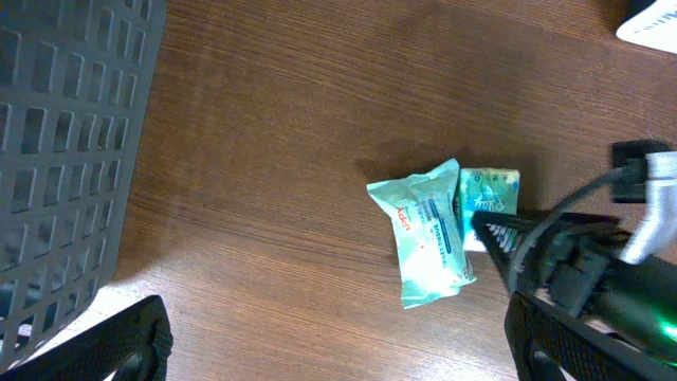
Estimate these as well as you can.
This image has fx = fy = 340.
> displacement to the grey basket at column 78, row 43, fingertip origin, gripper axes
(Unit: centimeters) Leave out the unit. Use signs: + is right and up and forward.
(-17.0, 6.1, 16.9)
> left or right to line up w/ the unscanned teal wipes packet at column 415, row 199?
right
> how far ahead along the gripper direction is the unscanned teal wipes packet at column 415, row 199
(Unit: centimeters) Leave out the unit.
20.2
